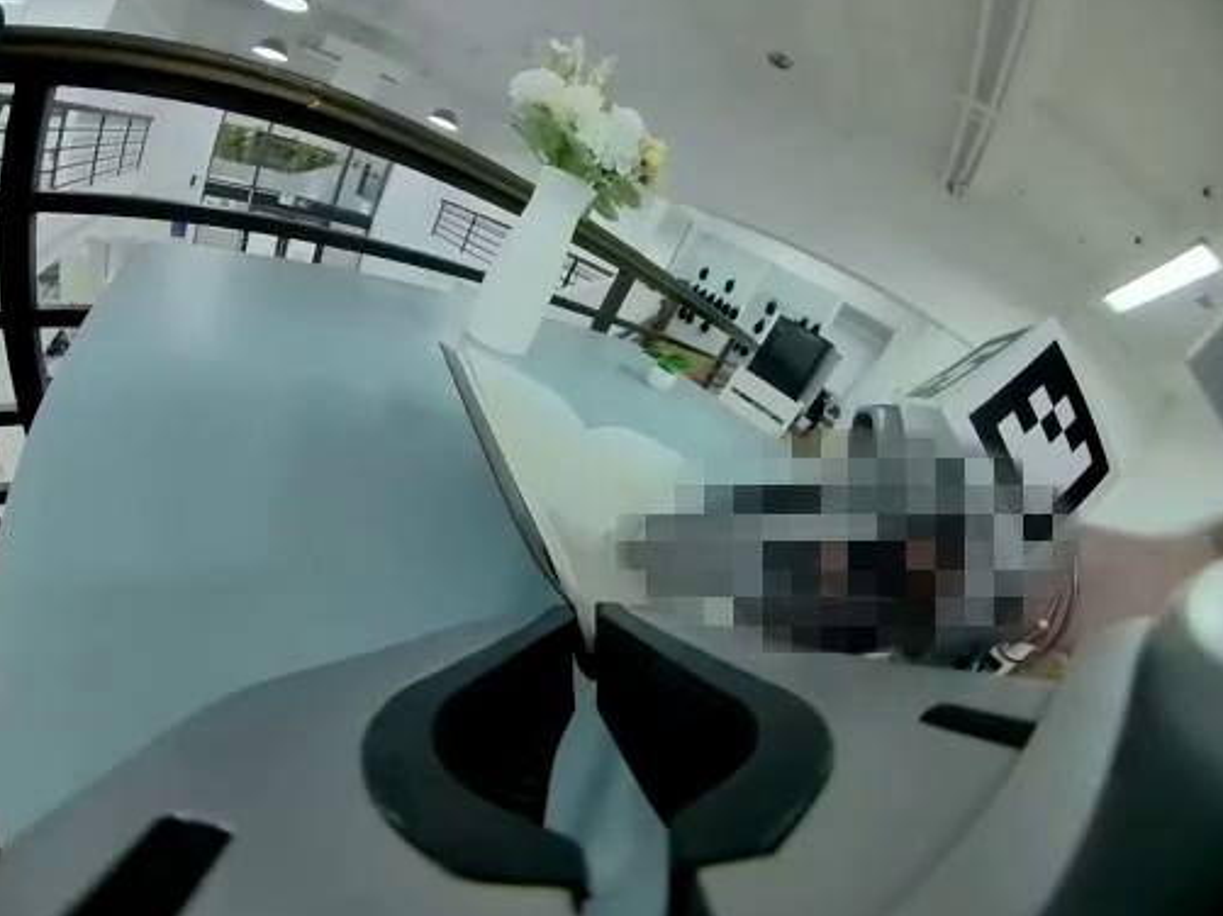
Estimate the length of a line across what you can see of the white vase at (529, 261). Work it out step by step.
Real size: about 8.3 cm
Endpoints: (500, 248), (560, 276)
Size in the image = sqrt((560 - 500)^2 + (276 - 248)^2) = 66 px
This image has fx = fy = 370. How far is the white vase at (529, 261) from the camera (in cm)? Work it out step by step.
Distance = focal length * real size / size in the image = 370 * 8.3 / 66 = 46.5 cm
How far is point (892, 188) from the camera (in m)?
2.56
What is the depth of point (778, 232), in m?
3.32
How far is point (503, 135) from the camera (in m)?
4.76
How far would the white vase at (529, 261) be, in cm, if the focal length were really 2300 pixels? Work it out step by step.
Distance = focal length * real size / size in the image = 2300 * 8.3 / 66 = 289.2 cm
